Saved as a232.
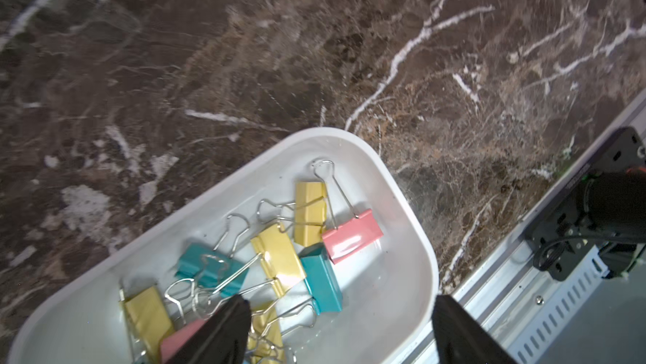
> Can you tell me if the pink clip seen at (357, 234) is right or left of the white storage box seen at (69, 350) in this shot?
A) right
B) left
A
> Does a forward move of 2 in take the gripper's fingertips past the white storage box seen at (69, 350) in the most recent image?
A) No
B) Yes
B
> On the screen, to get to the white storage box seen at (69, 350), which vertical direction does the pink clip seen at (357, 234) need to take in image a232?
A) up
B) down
B
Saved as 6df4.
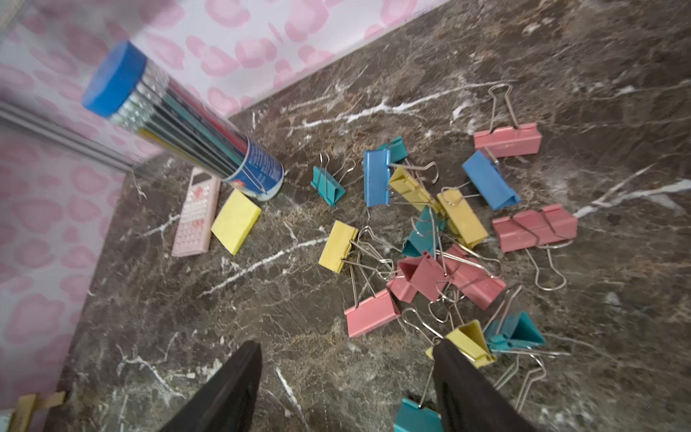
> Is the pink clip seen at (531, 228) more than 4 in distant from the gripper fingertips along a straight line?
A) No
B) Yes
B
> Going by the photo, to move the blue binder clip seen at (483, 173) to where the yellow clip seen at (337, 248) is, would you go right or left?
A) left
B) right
A
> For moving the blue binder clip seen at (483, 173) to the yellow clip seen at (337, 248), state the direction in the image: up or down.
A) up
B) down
B
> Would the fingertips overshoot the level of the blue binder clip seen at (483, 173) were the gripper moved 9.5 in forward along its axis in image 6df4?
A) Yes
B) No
A
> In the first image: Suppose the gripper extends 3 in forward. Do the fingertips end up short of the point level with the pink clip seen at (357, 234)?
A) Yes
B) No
A
